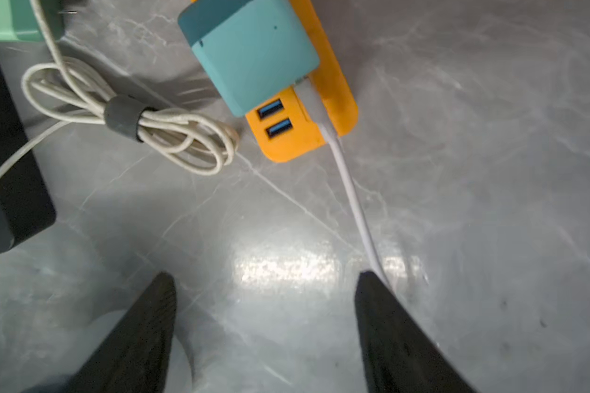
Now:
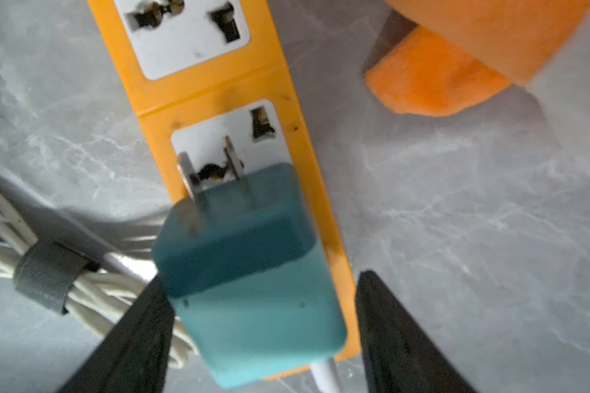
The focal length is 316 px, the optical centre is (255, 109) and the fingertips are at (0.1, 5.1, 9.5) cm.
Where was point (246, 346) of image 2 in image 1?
[243, 68]
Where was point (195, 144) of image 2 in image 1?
out of view
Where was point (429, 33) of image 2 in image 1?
out of view
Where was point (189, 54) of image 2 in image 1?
out of view
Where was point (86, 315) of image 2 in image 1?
[152, 137]
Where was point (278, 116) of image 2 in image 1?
out of view
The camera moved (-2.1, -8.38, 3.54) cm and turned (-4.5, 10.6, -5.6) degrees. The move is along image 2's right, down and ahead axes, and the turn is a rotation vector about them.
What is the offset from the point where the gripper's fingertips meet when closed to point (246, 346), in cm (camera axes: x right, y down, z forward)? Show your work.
In image 1: (243, 68)
Lens distortion: small
Corrected for the turn = (243, 68) rotated by (4.5, -10.6, 5.6) degrees = (188, 37)
Disparity in y = 37 - 346 = -309 px
Pixels from centre = 37 - 109 = -72 px
Depth = (focal length × move down - pixels from centre × move ahead) / disparity = (316 × (-8.38) - (-72) × 3.54) / (-309) = (-2648.08 - (-254.88)) / (-309) = -2393.2 / (-309) = 7.7 cm
Right of the camera ≈ -0.2 cm
Down from the camera ≈ 5.5 cm
Offset = (right, down, depth) - fingertips = (-0.2, 5.5, 7.7) - (0.1, 5.1, 9.5) = (-0.3, 0.4, -1.8) cm
Would the fingertips close on that exact spot? yes
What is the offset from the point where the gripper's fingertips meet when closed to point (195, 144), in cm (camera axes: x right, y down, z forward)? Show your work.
In image 1: out of view, so can't triangulate
Depth ≈ 9.8 cm
Right of the camera = (x - centre x) × depth / focal length = (195 - 255) × 9.8 / 316 = -1.9 cm
Down from the camera = (y - centre y) × depth / focal length = (144 - 109) × 9.8 / 316 = 1.1 cm
Offset = (right, down, depth) - fingertips = (-1.9, 1.1, 9.8) - (0.1, 5.1, 9.5) = (-2.0, -4.0, 0.3) cm
Would the fingertips close on that exact spot? no
